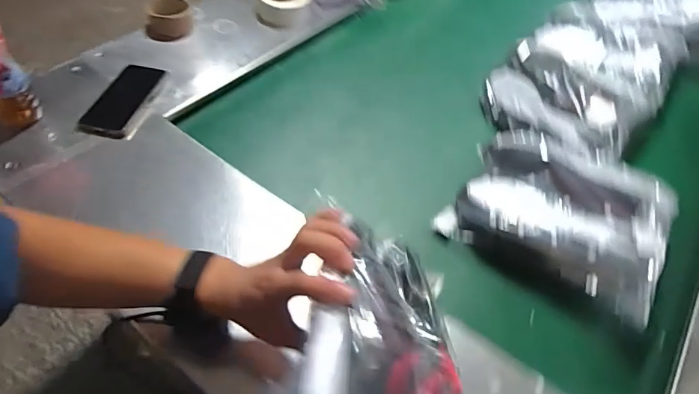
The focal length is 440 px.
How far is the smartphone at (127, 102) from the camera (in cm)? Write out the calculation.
Opposite edges: (155, 68), (96, 135)
True size parallel to the image plane ≈ 15.3 cm
Size in the image = √((155 − 96)² + (135 − 68)²) = 89 px
Depth = focal length × true size / size in the image = 440 × 15.3 / 89 = 75.6 cm
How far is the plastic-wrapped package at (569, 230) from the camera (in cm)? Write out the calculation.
Opposite edges: (432, 218), (648, 323)
True size parallel to the image plane ≈ 34.2 cm
Size in the image = √((648 − 432)² + (323 − 218)²) = 240 px
Depth = focal length × true size / size in the image = 440 × 34.2 / 240 = 62.7 cm
